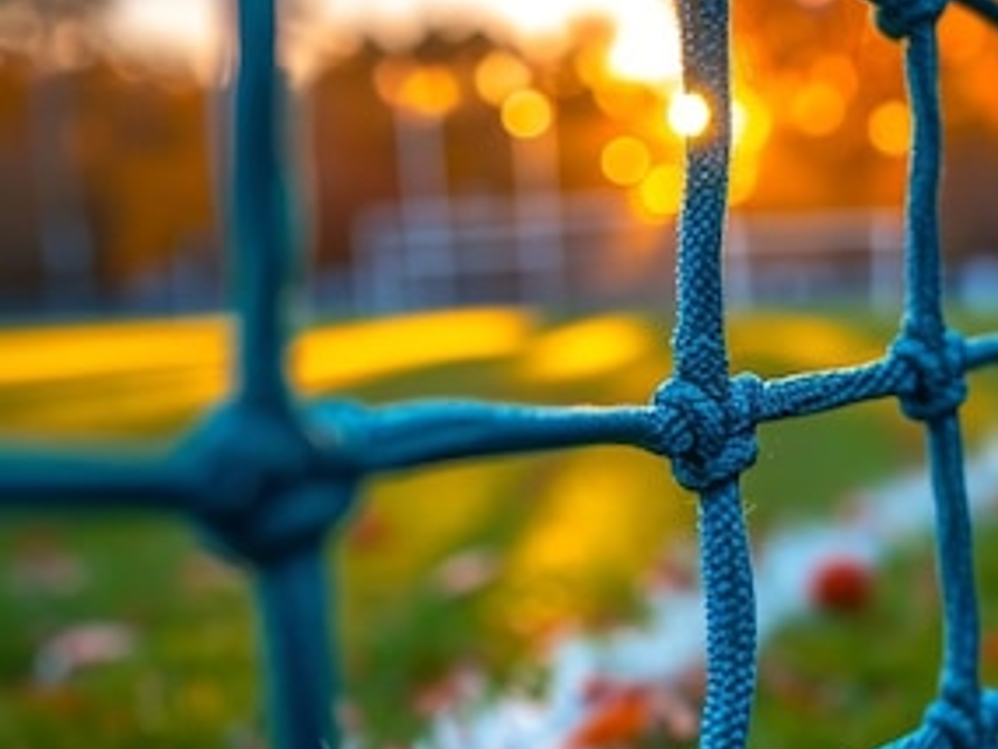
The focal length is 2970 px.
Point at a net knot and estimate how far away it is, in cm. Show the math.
Position in the image: (267, 484)
Endpoints: (180, 453), (348, 509)
Span in pixels = sqrt((348 - 180)**2 + (509 - 453)**2) = 177 px
Physical span ~ 2.0 cm
Depth = focal length * physical span / span in pixels = 2970 * 2.0 / 177 = 33.6 cm
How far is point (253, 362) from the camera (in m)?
0.33
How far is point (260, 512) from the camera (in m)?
0.33
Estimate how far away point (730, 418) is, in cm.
43.6
